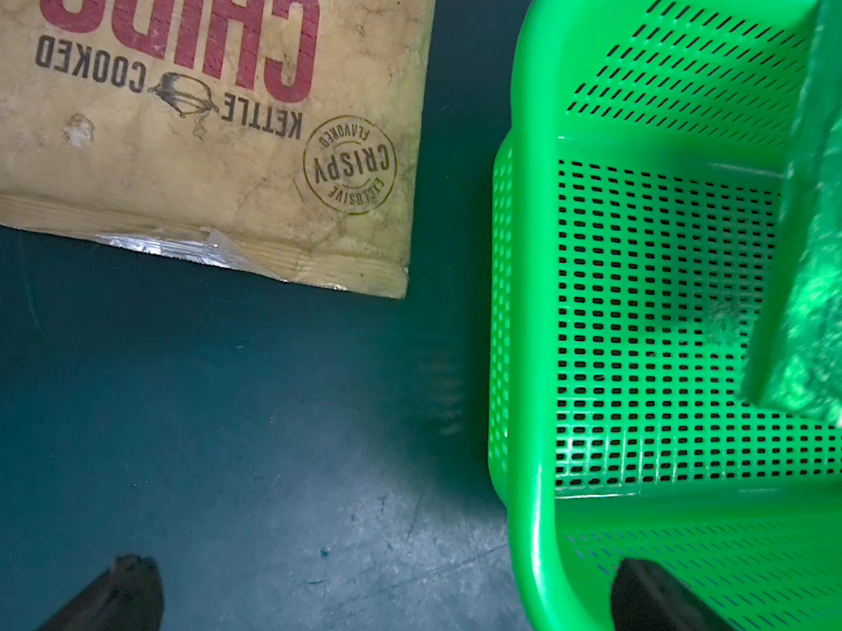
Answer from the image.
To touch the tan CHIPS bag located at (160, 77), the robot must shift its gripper 4 inches left, 3 inches up and 6 inches forward.
